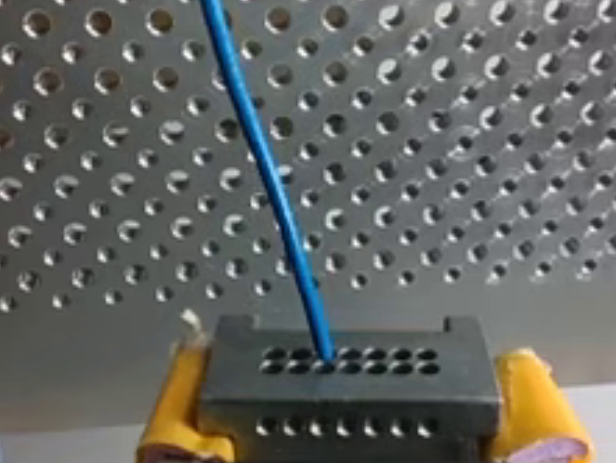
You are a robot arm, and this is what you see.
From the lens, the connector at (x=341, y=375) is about 11.9 cm away.
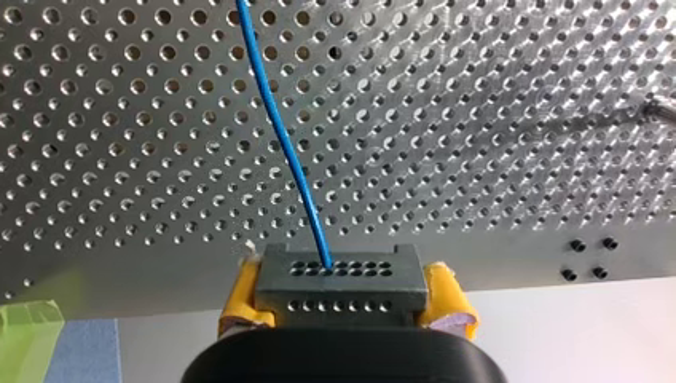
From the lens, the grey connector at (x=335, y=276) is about 12.2 cm away.
